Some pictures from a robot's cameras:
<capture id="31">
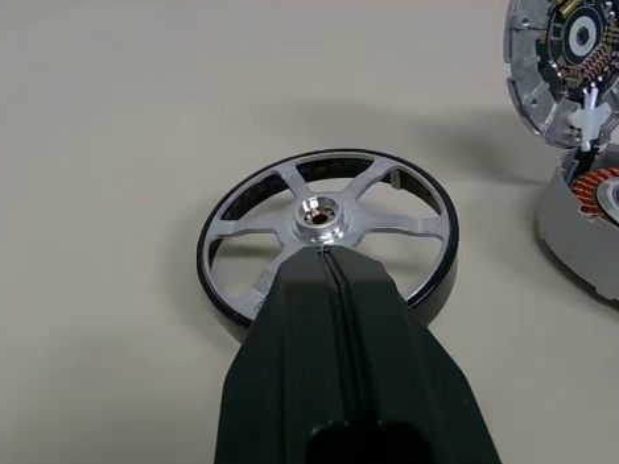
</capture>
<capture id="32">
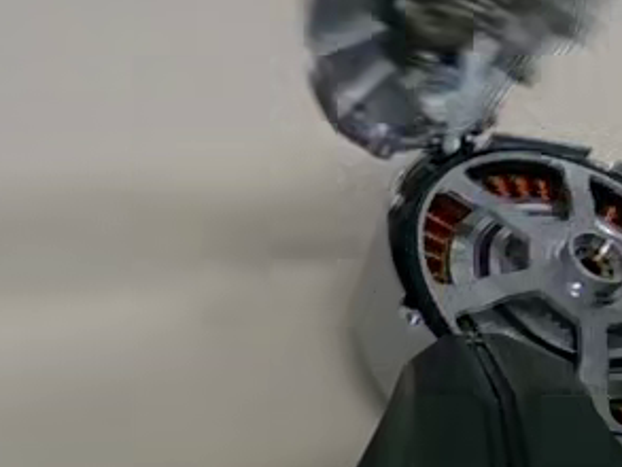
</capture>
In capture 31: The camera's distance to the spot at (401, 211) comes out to 21.8 centimetres.
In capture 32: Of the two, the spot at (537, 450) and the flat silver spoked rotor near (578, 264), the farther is the flat silver spoked rotor near (578, 264).
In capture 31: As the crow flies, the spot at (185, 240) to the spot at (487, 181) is 14.2 centimetres.
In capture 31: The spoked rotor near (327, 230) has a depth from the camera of 15.5 centimetres.
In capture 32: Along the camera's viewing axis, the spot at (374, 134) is 18.7 centimetres out.
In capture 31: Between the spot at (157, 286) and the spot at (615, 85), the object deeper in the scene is the spot at (615, 85).
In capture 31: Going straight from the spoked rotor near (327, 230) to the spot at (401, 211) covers 7.2 centimetres.
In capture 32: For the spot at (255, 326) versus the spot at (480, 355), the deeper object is the spot at (255, 326).
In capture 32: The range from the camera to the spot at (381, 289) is 17.7 centimetres.
